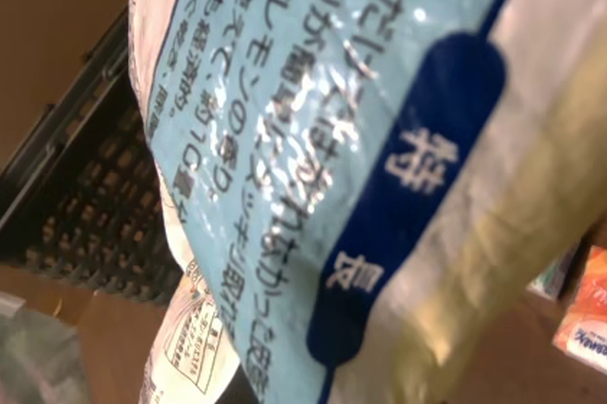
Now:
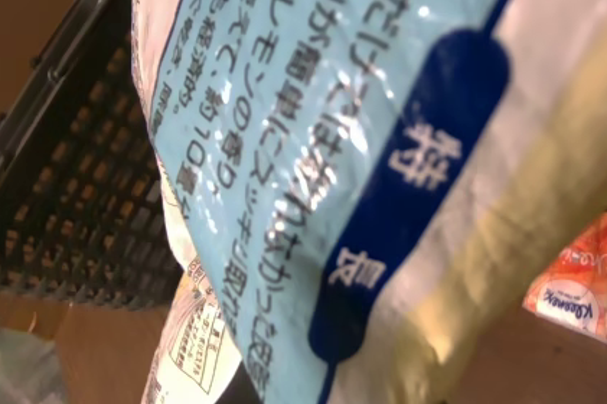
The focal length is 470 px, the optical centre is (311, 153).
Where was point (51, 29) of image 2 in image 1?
[102, 26]
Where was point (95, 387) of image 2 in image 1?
[114, 376]
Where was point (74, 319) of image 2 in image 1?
[97, 308]
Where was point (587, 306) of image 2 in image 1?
out of view
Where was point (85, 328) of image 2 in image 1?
[108, 317]
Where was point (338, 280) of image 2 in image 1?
moved
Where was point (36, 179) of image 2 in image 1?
[82, 171]
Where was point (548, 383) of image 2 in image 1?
out of view
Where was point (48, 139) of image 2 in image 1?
[97, 134]
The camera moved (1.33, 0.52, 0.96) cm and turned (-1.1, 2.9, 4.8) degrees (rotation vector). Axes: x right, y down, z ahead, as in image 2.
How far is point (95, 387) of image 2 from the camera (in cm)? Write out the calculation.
Match in image 1: (114, 376)
Lens distortion: small
Without the rotation = (114, 376) rotated by (1.1, -2.9, -4.8) degrees = (107, 387)
Disparity in x = 107 - 95 = 12 px
Pixels from centre = 107 - 311 = -204 px
Depth = (focal length · move right - pixels from centre · move ahead) / disparity = (470 · 1.33 - (-204) · 0.96) / 12 = (625.1 - (-195.84)) / 12 = 820.94 / 12 = 68.4 cm
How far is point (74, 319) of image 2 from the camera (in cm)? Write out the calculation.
Match in image 1: (97, 308)
Lens distortion: small
Without the rotation = (97, 308) rotated by (1.1, -2.9, -4.8) degrees = (83, 320)
Disparity in x = 83 - 74 = 9 px, too small to triangulate
Depth ≈ 86.1 cm
